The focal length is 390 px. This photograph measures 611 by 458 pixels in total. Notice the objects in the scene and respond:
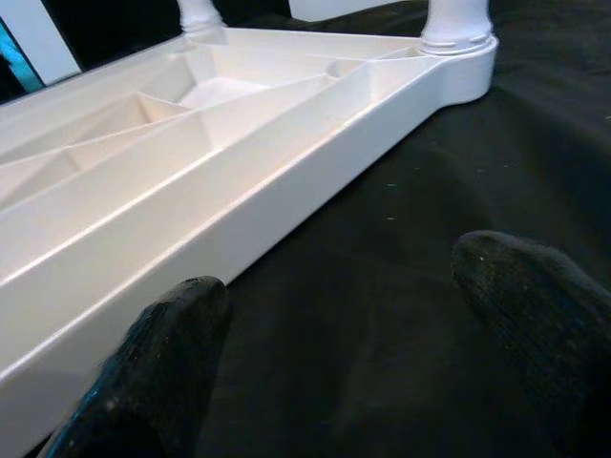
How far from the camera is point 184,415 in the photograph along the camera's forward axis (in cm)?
6.9

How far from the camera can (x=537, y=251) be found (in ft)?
0.254

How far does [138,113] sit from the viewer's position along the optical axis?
33.3 cm

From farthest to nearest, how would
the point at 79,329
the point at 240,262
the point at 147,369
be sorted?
the point at 240,262, the point at 79,329, the point at 147,369

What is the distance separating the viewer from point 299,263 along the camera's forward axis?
186mm

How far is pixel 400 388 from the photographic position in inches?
5.26

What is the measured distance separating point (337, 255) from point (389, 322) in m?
0.044

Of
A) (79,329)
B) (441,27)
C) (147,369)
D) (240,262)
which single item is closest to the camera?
(147,369)

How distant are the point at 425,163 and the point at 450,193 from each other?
31 mm

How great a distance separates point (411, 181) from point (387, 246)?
5.2cm

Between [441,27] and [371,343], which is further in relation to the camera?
[441,27]

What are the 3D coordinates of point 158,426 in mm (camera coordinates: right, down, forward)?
(-24, 33, 62)

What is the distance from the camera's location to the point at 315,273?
0.180 meters

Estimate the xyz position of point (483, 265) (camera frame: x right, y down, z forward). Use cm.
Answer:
(4.1, 0.9, 8.8)

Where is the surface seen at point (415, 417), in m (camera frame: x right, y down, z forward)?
(0.036, 0.063, 0.125)

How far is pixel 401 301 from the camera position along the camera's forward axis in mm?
161

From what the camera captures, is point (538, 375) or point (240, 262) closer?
point (538, 375)

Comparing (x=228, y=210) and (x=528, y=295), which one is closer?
(x=528, y=295)

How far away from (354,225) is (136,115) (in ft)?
0.773

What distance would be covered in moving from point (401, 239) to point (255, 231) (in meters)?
0.070

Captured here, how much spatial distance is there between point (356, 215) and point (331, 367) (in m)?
0.086

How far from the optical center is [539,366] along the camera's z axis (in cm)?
6.9

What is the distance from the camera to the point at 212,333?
86 millimetres
